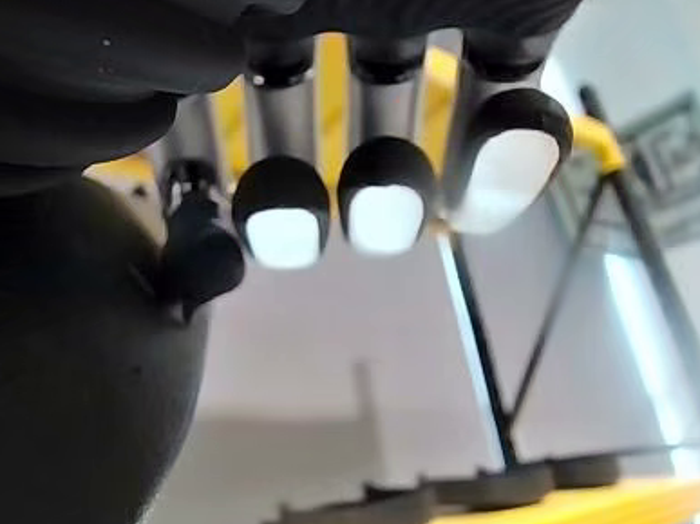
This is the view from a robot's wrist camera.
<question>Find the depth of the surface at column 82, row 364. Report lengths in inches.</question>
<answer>3.1</answer>
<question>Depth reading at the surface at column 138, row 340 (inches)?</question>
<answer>3.4</answer>
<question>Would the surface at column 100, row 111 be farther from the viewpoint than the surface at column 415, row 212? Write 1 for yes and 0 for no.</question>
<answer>0</answer>
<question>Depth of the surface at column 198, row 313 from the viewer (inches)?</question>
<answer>4.1</answer>
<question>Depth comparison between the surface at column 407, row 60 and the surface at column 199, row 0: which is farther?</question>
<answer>surface at column 407, row 60</answer>
